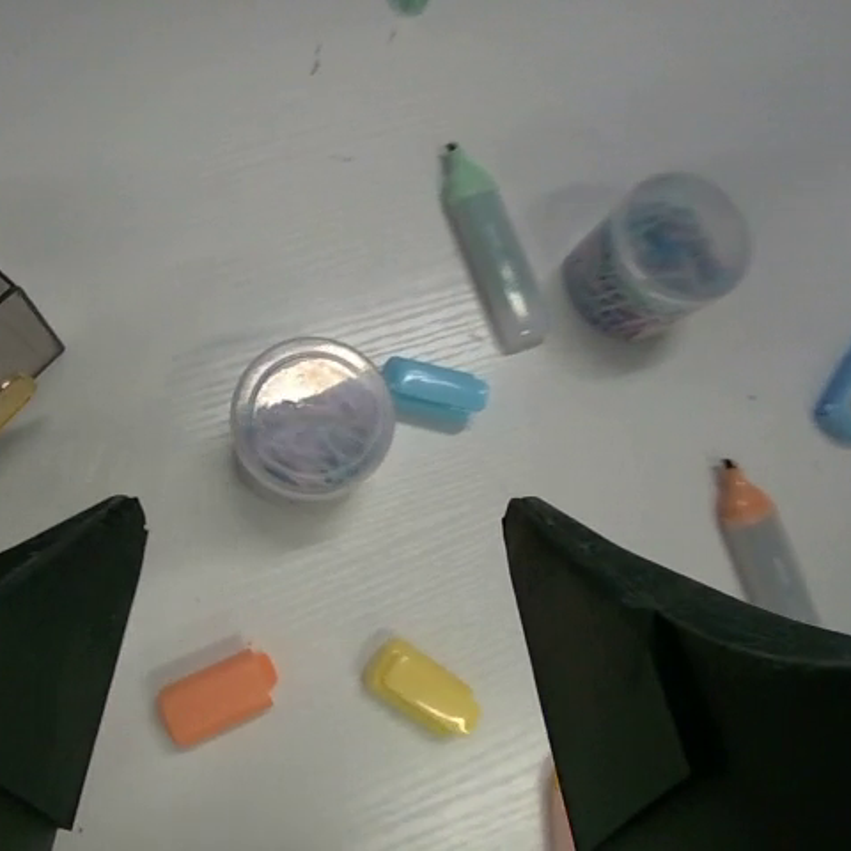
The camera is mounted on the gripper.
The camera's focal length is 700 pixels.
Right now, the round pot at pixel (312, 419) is 10.4 centimetres from the gripper tips.
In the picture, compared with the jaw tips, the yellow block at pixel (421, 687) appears lower.
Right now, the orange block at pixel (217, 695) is 14.2 centimetres from the gripper tips.
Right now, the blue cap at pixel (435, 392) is 15.5 centimetres from the gripper tips.
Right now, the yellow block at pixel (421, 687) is 15.1 centimetres from the gripper tips.
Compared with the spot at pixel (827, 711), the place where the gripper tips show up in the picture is higher.
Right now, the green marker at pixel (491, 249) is 21.2 centimetres from the gripper tips.
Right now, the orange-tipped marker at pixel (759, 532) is 25.7 centimetres from the gripper tips.
